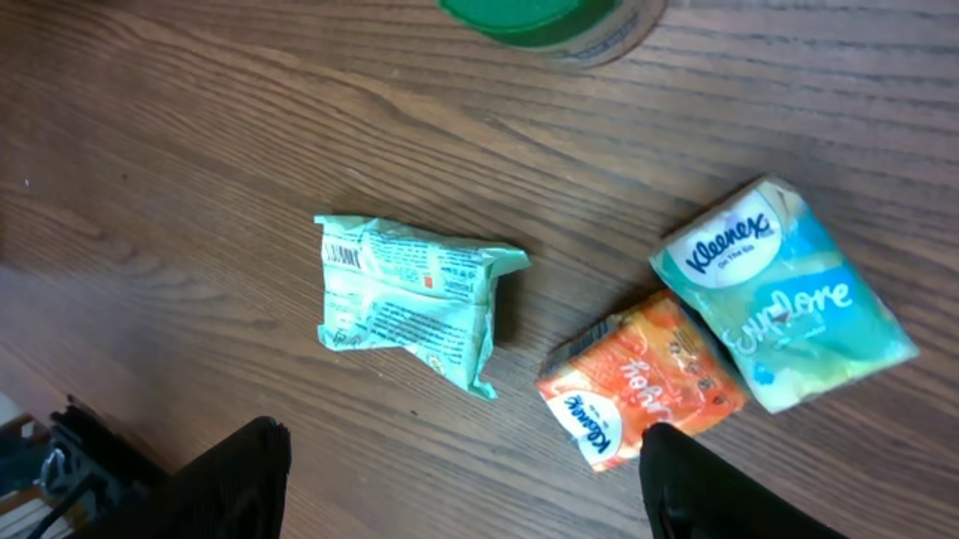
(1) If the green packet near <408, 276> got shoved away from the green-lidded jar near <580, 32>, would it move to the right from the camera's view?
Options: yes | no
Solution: no
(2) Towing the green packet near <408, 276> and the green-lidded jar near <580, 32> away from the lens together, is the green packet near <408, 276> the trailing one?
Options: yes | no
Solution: no
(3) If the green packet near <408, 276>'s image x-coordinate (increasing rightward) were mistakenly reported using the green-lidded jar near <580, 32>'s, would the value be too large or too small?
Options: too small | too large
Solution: too large
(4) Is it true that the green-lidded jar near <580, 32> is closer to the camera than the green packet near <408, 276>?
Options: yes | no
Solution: yes
